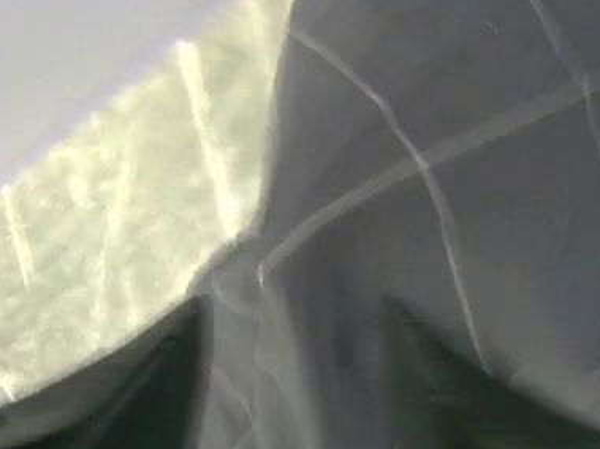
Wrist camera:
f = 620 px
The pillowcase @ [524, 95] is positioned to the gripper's right.
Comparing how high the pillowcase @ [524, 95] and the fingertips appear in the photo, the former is higher.
